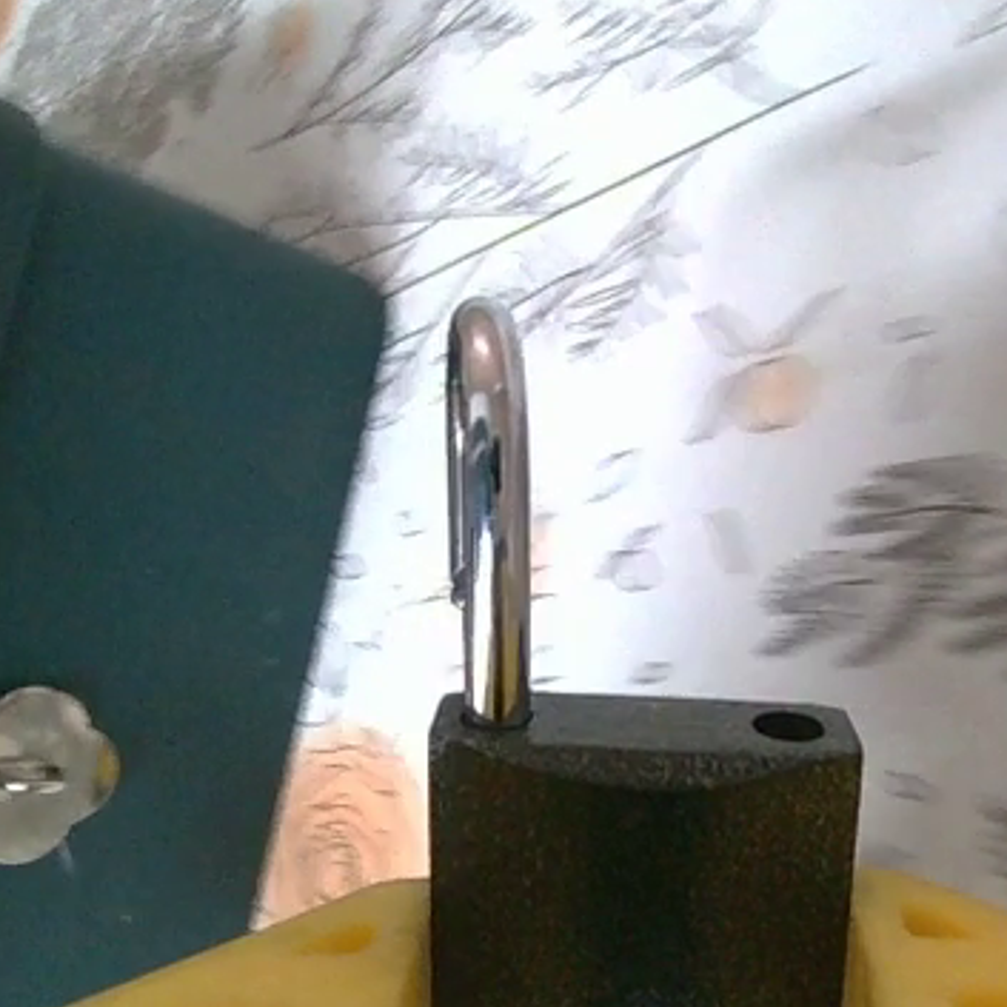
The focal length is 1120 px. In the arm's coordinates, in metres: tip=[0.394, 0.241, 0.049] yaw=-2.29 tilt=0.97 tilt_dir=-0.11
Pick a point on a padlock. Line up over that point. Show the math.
Padlock: at (646, 891)
Spot straight below the gripper: (633, 928)
Error right in the picture ≈ 0.010 m
Error up in the picture ≈ 0.004 m
Picture right, in the arm's axes = (cos(yaw), sin(yaw)) = (cos(-2.29), sin(-2.29)) = (-0.659, -0.752)
Picture up, in the arm's axes = (-sin(yaw), cos(yaw)) = (0.752, -0.659)
Move = error right × picture right + error up × picture up = 0.010 × (-0.659, -0.752) + 0.004 × (0.752, -0.659) = (-0.004, -0.010) m
New position = tip + move = (0.394, 0.241) + (-0.004, -0.010) = (0.390, 0.231) m
Length of the move = √((-0.004)² + (-0.010)²) = 0.011 m
Lined up already (within 0.02 m)? 0.011 < 0.02, so yes
